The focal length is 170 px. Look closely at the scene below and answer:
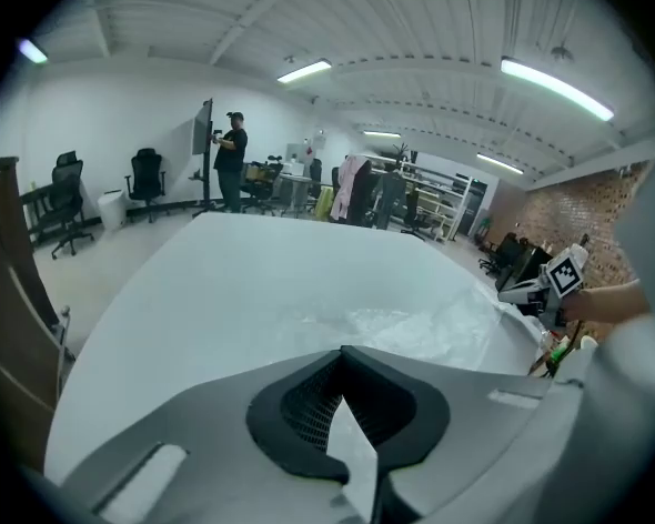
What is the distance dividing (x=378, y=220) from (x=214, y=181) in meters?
3.179

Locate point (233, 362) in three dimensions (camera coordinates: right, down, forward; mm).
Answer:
(-86, 92, 129)

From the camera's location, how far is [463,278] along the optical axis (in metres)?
0.413

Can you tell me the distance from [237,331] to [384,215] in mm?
2835

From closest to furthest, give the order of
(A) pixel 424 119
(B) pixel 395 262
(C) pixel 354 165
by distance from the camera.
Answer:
(B) pixel 395 262 < (C) pixel 354 165 < (A) pixel 424 119

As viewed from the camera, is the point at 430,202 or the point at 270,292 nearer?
the point at 270,292

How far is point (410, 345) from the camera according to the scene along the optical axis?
0.627 feet

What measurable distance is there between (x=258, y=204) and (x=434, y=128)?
444.0cm

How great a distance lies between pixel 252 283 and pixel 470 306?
16.87 inches

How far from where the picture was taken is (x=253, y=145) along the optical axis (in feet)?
9.396

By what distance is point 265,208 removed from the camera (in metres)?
3.122

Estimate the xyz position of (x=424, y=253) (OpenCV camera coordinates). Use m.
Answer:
(0.325, -0.028, 0.512)

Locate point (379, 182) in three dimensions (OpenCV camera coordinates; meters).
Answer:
(0.826, -1.283, 2.477)

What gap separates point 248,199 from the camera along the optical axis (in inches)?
126.99

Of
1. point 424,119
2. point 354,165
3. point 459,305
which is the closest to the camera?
point 459,305

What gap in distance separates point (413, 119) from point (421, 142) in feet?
2.679

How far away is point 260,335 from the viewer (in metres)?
0.162

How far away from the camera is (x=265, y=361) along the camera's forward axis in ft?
0.459

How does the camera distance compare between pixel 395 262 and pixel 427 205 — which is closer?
pixel 395 262

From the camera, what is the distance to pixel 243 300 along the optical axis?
0.199 m

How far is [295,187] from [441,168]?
14.789 ft

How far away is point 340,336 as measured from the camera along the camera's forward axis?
0.610 feet
